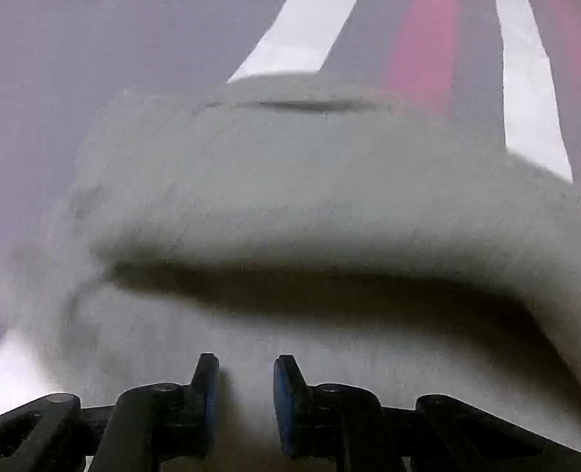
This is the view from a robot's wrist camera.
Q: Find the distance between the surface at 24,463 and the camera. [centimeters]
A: 6.2 cm, roughly.
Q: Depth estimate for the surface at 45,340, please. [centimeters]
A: About 16.0 cm.
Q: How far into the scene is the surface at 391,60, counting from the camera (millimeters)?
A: It's about 360 mm away.
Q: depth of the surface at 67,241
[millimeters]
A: About 184 mm.
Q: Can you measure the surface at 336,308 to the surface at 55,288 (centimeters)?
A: They're about 11.0 cm apart.
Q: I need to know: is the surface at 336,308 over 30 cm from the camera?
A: Nope.
